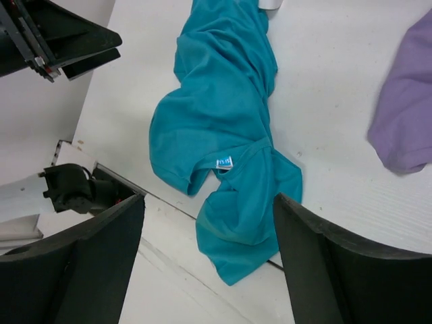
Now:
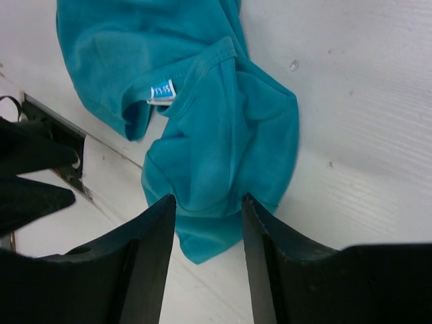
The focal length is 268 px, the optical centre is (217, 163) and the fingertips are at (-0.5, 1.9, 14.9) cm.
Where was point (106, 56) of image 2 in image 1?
[182, 142]
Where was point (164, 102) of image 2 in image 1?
[225, 168]
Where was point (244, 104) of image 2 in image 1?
[274, 170]
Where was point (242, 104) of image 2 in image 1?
[273, 170]
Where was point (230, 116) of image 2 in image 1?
[267, 175]
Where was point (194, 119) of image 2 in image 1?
[243, 178]
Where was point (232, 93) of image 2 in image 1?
[269, 163]
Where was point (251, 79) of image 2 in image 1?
[277, 158]
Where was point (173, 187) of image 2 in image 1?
[223, 220]
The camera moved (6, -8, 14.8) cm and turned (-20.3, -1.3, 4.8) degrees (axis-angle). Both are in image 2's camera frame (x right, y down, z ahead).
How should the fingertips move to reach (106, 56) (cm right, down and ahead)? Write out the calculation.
Same point in image 1: (182, 142)
Lens distortion: small
Without the rotation = (182, 142) rotated by (20.3, 1.3, -4.8) degrees = (179, 43)
Parallax in x = 179 - 106 = 73 px
Pixels from centre = 179 - 217 = -38 px
Depth = (focal length * move right - pixels from centre * move ahead) / parallax = (268 * 6 - (-38) * 14.8) / 73 = (1608 - (-562.4)) / 73 = 2170.4 / 73 = 29.7 cm
Right of the camera ≈ -12.4 cm
Down from the camera ≈ -12.1 cm
Offset = (right, down, depth) - fingertips = (-12.4, -12.1, 29.7) - (-0.5, 1.9, 14.9) = (-11.9, -14.0, 14.8) cm
Would the fingertips close on that exact spot? no
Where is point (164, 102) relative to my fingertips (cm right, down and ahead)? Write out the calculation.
Same point in image 1: (225, 168)
Lens distortion: small
Without the rotation = (225, 168) rotated by (20.3, 1.3, -4.8) degrees = (228, 69)
Parallax in x = 228 - 164 = 64 px
Pixels from centre = 228 - 217 = 11 px
Depth = (focal length * move right - pixels from centre * move ahead) / parallax = (268 * 6 - 11 * 14.8) / 64 = (1608 - 162.8) / 64 = 1445.2 / 64 = 22.6 cm
Right of the camera = (x - centre x) * depth / focal length = (164 - 217) * 22.6 / 268 = -4.5 cm
Down from the camera = (y - centre y) * depth / focal length = (102 - 163) * 22.6 / 268 = -5.1 cm
Offset = (right, down, depth) - fingertips = (-4.5, -5.1, 22.6) - (-0.5, 1.9, 14.9) = (-4.0, -7.0, 7.7) cm
Would the fingertips close on that exact spot? no
